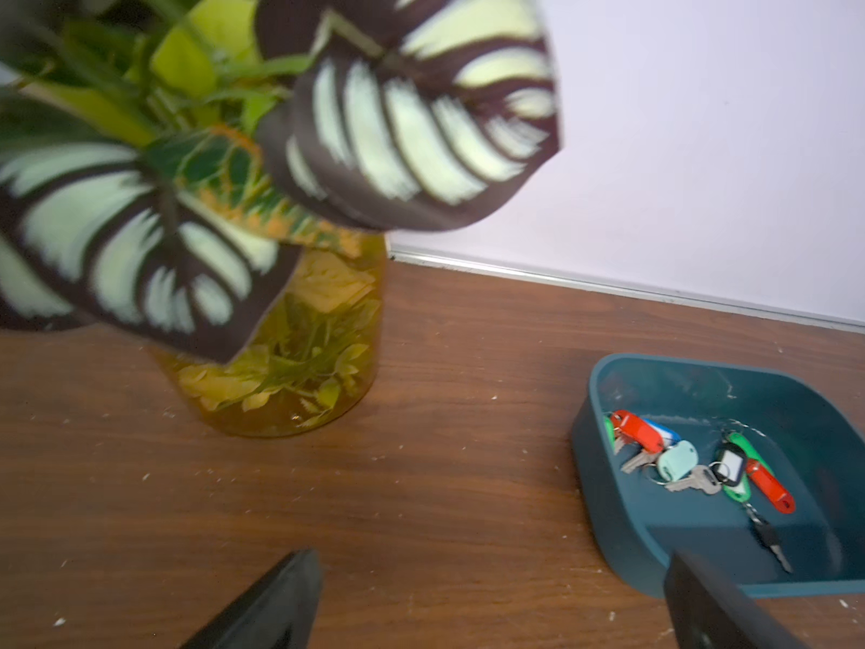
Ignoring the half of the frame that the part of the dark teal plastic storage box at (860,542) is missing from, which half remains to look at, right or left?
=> Right
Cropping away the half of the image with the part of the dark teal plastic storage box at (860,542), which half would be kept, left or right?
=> Left
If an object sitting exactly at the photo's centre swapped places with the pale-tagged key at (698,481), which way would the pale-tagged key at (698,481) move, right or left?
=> Left
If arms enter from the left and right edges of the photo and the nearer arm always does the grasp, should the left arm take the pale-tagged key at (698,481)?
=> No
